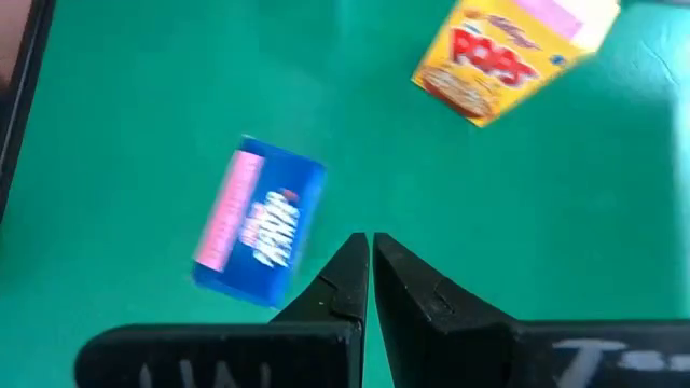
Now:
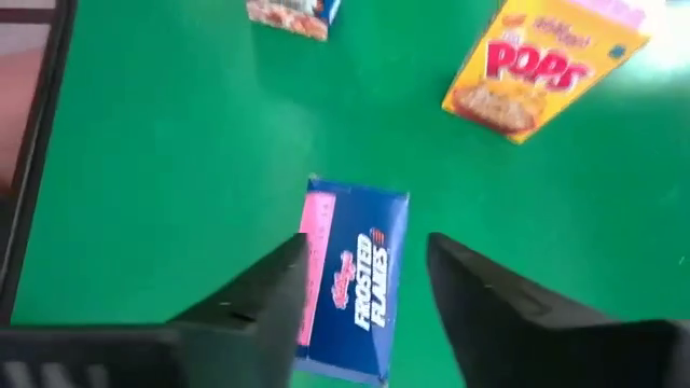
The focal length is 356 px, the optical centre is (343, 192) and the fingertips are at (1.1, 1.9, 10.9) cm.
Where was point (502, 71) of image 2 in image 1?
[463, 58]
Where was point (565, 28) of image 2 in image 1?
[514, 30]
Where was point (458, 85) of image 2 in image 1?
[426, 64]
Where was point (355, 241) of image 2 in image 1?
[265, 196]
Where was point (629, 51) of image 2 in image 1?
[567, 62]
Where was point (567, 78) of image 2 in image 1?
[517, 76]
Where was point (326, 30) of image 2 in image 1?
out of view
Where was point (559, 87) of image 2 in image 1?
[510, 83]
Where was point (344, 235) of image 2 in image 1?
[262, 190]
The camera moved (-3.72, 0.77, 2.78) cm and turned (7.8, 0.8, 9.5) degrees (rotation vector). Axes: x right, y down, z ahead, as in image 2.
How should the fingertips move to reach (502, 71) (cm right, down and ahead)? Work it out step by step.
Same point in image 1: (463, 58)
Lens distortion: small
With the camera's turn undone = (463, 58) rotated by (-7.8, -0.8, -9.5) degrees = (434, 95)
Parallax in x = 434 - 502 = -68 px
Pixels from centre = 434 - 343 = 91 px
Depth = (focal length * move right - pixels from centre * move ahead) / parallax = (356 * (-3.72) - 91 * 2.78) / (-68) = (-1324.32 - 252.98) / (-68) = -1577.3 / (-68) = 23.2 cm
Right of the camera ~ 10.5 cm
Down from the camera ~ -7.9 cm
Offset = (right, down, depth) - fingertips = (10.5, -7.9, 23.2) - (1.1, 1.9, 10.9) = (9.4, -9.8, 12.3) cm
Is that point where the fingertips would close? no
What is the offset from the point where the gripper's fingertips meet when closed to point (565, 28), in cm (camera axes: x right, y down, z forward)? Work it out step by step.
Same point in image 1: (514, 30)
Lens distortion: small
With the camera's turn undone = (514, 30) rotated by (-7.8, -0.8, -9.5) degrees = (475, 62)
Parallax in x = 475 - 565 = -90 px
Pixels from centre = 475 - 343 = 132 px
Depth = (focal length * move right - pixels from centre * move ahead) / parallax = (356 * (-3.72) - 132 * 2.78) / (-90) = (-1324.32 - 366.96) / (-90) = -1691.28 / (-90) = 18.8 cm
Right of the camera ~ 11.9 cm
Down from the camera ~ -8.8 cm
Offset = (right, down, depth) - fingertips = (11.9, -8.8, 18.8) - (1.1, 1.9, 10.9) = (10.8, -10.7, 7.9) cm
Is that point where the fingertips would close? no
